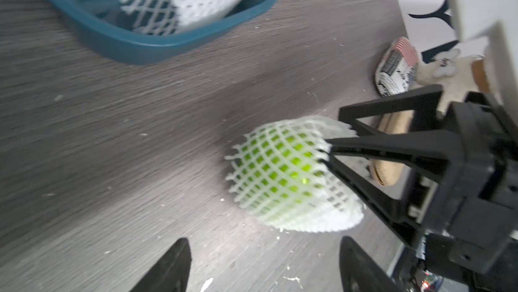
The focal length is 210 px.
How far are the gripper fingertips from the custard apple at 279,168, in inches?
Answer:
2.6
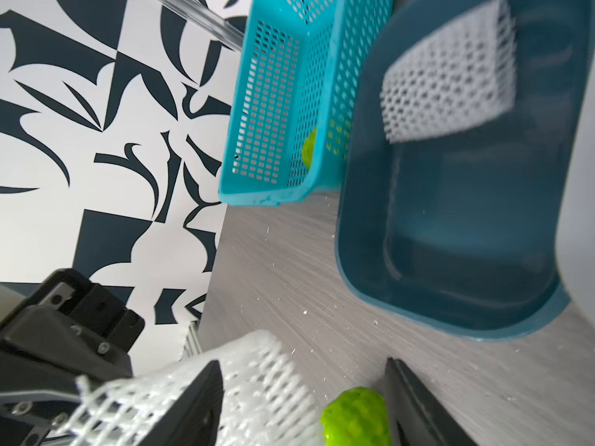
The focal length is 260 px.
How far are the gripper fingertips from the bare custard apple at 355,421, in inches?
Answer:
6.2
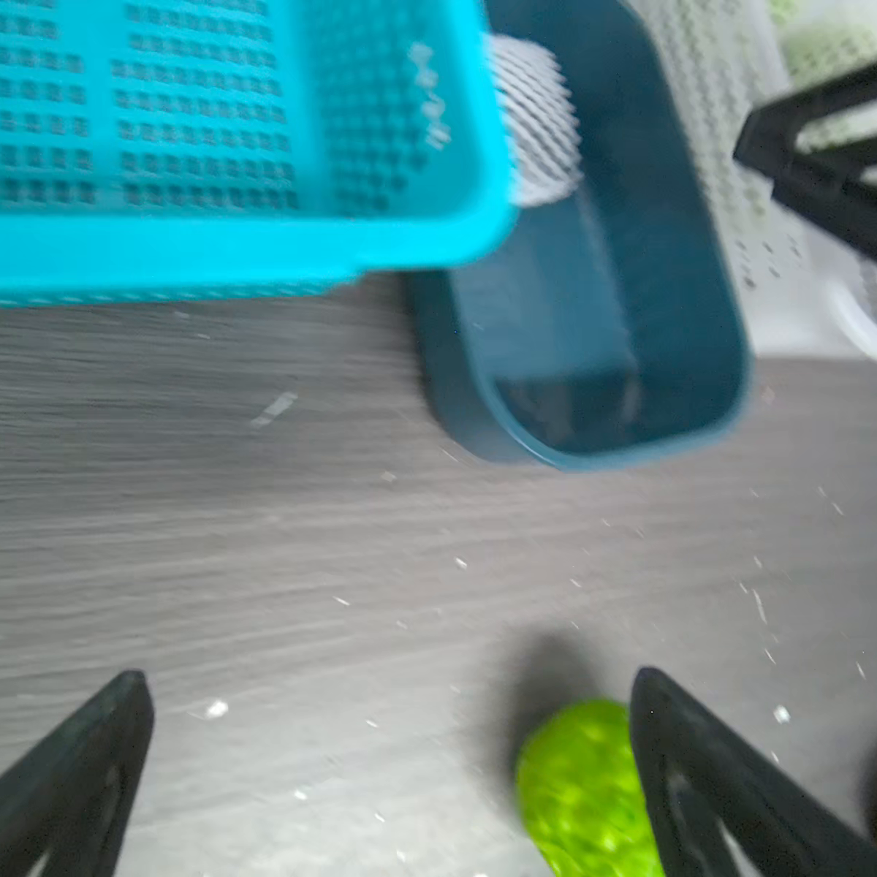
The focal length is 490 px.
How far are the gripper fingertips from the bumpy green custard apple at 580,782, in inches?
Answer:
5.7
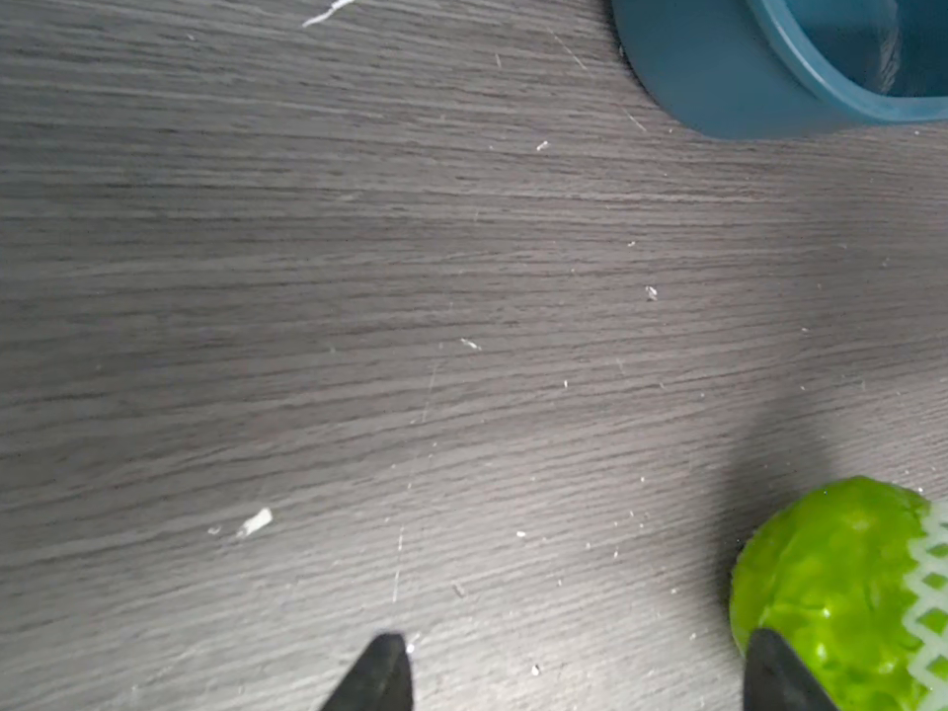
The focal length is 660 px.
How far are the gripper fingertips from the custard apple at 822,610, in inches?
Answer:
4.0
